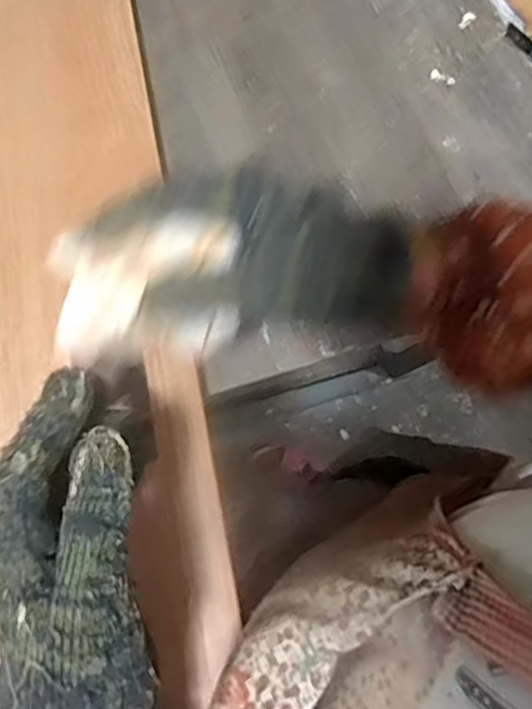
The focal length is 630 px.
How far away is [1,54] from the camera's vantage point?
405 millimetres

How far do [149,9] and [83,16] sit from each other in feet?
0.203

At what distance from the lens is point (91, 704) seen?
0.236 meters

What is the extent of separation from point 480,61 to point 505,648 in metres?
0.414

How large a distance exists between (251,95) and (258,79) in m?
0.016

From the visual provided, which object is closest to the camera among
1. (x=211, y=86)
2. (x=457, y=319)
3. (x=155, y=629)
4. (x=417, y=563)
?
(x=417, y=563)

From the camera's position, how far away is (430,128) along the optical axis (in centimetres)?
46.6

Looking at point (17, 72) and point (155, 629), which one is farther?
point (17, 72)

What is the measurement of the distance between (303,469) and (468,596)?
38.66 inches

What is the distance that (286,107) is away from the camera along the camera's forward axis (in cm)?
45.3

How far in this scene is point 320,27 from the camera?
0.472 meters

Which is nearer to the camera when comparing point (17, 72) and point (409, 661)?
point (409, 661)

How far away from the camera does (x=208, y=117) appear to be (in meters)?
0.444

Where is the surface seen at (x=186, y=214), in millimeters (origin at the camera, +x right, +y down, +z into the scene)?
(-35, -63, 273)

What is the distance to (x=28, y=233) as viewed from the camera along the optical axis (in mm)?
387

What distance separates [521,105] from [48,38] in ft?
1.165

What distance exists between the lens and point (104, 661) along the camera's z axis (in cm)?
23.6

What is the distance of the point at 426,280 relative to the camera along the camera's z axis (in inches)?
12.20

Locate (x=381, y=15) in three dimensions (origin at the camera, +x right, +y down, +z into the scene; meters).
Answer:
(0.094, -0.270, 0.477)

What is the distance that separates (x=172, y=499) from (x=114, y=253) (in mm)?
155

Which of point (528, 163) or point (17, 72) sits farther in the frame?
point (528, 163)

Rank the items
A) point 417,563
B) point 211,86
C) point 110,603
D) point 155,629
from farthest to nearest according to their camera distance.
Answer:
point 211,86 > point 155,629 > point 417,563 > point 110,603

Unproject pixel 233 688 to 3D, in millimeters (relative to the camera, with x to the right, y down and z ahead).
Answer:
(-16, 128, 283)
